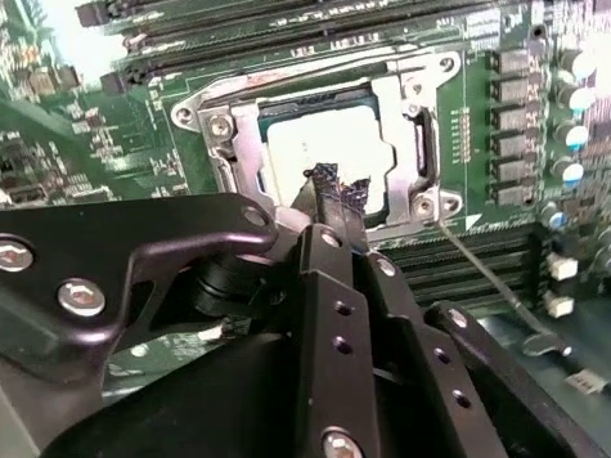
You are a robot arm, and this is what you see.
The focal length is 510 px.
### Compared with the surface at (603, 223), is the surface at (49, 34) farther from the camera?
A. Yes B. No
B

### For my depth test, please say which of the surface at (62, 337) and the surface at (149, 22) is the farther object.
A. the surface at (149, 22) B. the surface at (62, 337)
A

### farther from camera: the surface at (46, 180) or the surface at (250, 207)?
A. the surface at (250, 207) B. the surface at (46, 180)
B

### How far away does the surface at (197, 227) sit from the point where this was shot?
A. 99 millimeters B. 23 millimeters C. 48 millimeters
A

